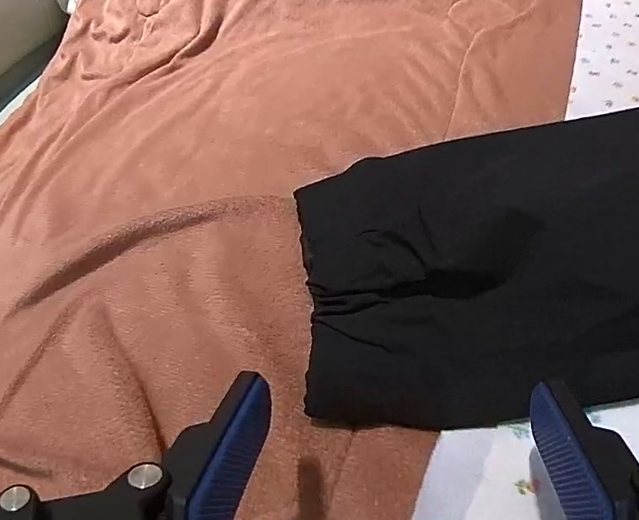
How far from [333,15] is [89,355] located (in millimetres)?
297

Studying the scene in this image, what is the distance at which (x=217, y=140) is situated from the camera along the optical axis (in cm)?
26.3

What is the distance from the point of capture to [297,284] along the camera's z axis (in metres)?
0.186

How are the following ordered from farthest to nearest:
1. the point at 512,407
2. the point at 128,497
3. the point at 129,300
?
the point at 129,300, the point at 512,407, the point at 128,497

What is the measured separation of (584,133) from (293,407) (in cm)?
17.4

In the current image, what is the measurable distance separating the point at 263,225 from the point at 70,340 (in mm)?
102

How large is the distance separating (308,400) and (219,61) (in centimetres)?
27.7

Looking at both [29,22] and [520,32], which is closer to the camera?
[520,32]

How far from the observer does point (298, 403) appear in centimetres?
15.4

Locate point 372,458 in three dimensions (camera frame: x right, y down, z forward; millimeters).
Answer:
(15, 61, 138)

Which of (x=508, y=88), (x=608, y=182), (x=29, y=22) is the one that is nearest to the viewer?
(x=608, y=182)

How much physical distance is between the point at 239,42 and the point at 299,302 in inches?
10.20

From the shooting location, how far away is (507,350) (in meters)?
0.138

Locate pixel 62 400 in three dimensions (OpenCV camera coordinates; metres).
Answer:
(-0.108, 0.056, 0.171)

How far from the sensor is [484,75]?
10.32 inches

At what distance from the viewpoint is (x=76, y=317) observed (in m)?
0.198

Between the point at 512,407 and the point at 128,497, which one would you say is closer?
the point at 128,497

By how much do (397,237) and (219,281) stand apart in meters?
0.076

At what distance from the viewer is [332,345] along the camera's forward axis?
156 millimetres

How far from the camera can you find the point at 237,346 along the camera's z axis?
0.567 feet

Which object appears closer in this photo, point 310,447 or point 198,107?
point 310,447

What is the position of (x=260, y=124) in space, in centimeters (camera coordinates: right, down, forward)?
(-3.5, -7.7, 26.6)

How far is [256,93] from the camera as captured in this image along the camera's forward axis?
0.948 ft
